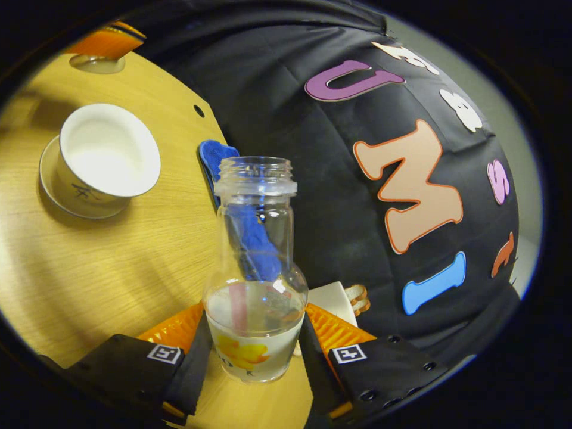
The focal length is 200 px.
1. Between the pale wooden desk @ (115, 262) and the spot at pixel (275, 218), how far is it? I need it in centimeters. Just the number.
15.1
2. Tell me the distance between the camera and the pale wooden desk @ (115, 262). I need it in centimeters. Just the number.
11.3
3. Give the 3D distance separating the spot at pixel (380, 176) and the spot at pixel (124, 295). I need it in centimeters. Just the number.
60.5
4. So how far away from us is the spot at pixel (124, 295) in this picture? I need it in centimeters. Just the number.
10.4
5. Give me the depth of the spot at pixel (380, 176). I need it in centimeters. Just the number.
50.0
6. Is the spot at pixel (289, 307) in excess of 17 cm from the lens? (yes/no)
no
